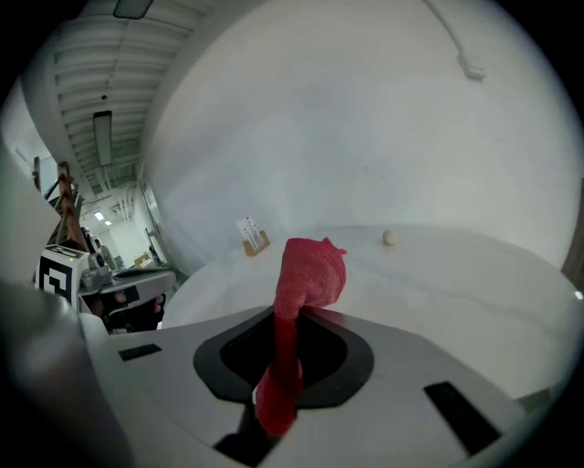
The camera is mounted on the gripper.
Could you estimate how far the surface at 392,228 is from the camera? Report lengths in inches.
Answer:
15.8 in.
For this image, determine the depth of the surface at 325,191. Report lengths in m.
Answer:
0.499 m.
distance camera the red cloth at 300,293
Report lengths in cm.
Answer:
9.4 cm.
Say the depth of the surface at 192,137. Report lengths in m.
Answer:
0.690 m.
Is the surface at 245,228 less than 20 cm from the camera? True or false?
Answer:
False.
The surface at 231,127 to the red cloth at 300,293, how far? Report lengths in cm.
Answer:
79.5 cm.
